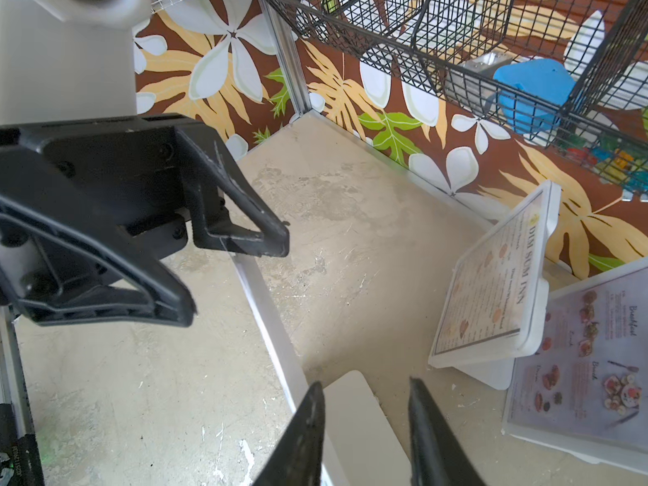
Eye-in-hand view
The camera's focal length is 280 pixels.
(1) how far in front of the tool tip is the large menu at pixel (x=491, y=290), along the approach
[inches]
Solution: 7.1 inches
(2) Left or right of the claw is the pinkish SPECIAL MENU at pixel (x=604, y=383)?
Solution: Right
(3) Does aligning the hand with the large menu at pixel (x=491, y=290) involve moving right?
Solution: Yep
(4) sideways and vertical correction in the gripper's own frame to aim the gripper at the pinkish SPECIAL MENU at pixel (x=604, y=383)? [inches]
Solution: Right by 8.4 inches; down by 5.2 inches
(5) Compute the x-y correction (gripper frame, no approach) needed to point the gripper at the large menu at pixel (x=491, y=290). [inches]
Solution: Right by 5.2 inches; down by 3.6 inches
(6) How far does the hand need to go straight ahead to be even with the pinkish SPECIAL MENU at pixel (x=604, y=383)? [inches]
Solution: 4.2 inches
